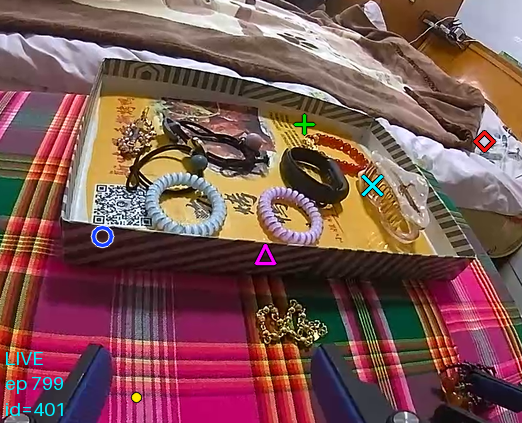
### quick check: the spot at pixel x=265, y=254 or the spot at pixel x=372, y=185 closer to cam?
The spot at pixel x=265, y=254

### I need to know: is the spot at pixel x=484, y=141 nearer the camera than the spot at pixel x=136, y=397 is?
No

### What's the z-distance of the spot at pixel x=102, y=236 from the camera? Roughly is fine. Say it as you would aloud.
Sixteen centimetres

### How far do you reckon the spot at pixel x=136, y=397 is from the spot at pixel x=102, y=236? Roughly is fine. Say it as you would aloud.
Eight centimetres

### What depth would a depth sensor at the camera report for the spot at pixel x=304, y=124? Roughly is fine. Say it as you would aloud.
Forty-one centimetres

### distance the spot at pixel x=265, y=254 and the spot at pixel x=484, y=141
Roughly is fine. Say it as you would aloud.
One hundred twenty-five centimetres

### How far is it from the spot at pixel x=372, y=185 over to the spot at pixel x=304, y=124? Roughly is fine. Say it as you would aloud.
Thirteen centimetres

